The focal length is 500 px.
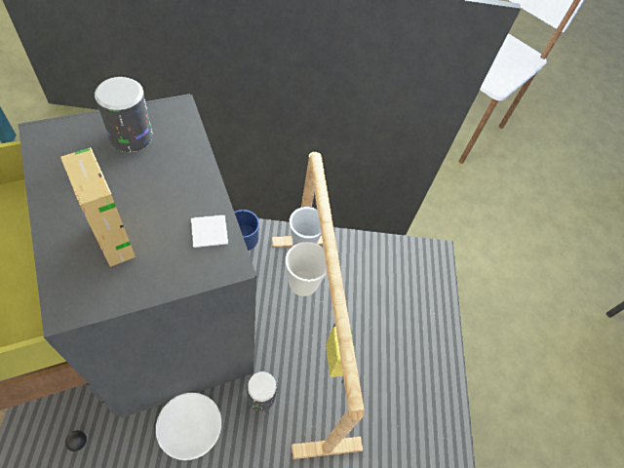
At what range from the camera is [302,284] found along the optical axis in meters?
1.004

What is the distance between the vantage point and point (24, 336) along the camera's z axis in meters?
0.822

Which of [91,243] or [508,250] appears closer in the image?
[91,243]

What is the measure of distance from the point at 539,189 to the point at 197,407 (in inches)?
81.27

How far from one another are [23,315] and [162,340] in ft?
0.759

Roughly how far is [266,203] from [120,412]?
3.456 feet

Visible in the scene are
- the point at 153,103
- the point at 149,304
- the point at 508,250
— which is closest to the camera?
the point at 149,304

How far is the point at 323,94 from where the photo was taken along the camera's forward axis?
149.7 centimetres

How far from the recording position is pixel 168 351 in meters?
0.908

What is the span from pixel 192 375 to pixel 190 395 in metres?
0.103

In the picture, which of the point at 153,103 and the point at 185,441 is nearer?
the point at 153,103

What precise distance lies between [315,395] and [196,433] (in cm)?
28.6

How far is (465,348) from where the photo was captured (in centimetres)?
203.9

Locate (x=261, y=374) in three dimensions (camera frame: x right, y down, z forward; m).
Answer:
(-0.112, 0.315, 1.124)

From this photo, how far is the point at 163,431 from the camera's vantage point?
1.115 meters

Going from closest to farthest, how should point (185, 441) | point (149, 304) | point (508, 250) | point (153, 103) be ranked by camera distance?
1. point (149, 304)
2. point (153, 103)
3. point (185, 441)
4. point (508, 250)

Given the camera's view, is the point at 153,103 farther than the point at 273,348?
No

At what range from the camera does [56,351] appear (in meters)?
0.770

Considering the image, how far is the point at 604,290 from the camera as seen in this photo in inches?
88.95

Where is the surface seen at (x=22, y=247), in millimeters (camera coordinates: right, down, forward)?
(-520, 24, 905)

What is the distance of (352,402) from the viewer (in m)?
0.835

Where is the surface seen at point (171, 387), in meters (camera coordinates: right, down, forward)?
(-0.303, 0.331, 1.084)

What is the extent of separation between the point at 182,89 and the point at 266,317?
2.423 ft
